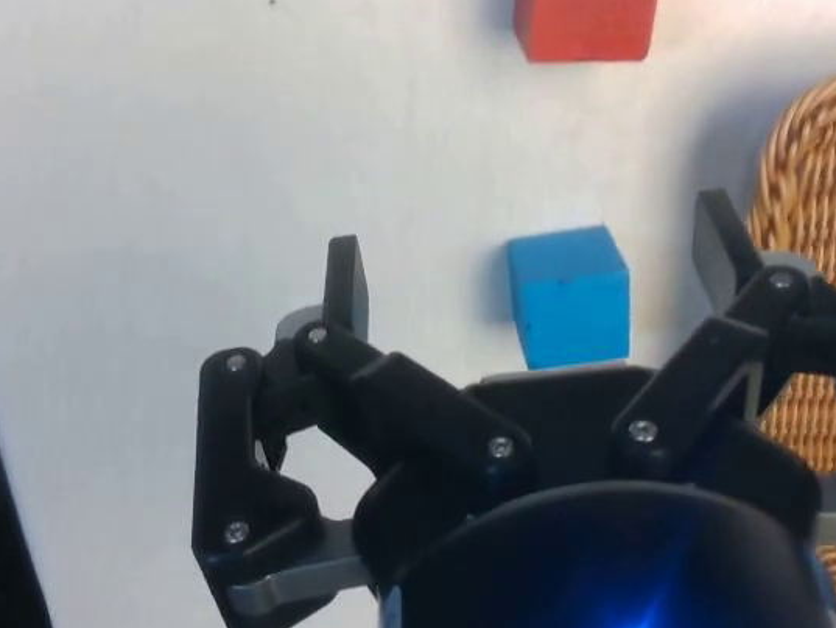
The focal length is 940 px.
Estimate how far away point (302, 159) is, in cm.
45.1
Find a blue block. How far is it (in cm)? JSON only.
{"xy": [570, 282], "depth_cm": 43.5}
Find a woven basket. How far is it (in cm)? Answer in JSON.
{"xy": [822, 194], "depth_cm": 44.9}
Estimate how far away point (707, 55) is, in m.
0.428
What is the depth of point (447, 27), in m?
0.419
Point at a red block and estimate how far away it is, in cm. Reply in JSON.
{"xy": [570, 14], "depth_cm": 36.7}
